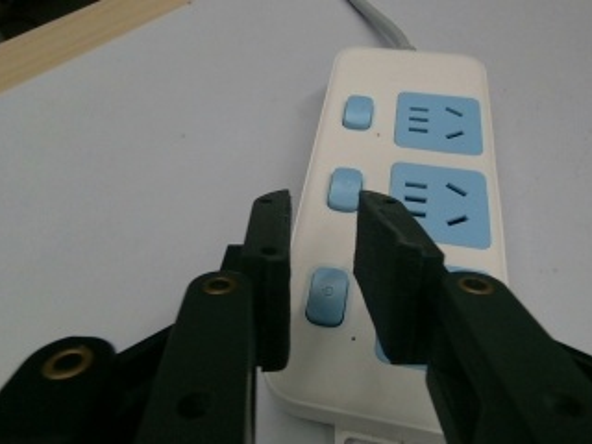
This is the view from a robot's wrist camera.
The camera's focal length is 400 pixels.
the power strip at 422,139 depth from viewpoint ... 16.1 centimetres
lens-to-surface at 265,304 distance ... 7.8 centimetres
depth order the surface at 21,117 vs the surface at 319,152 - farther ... the surface at 21,117
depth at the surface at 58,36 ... 29.6 centimetres
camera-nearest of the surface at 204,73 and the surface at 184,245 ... the surface at 184,245
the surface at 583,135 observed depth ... 20.0 centimetres
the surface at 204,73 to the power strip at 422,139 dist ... 14.3 centimetres
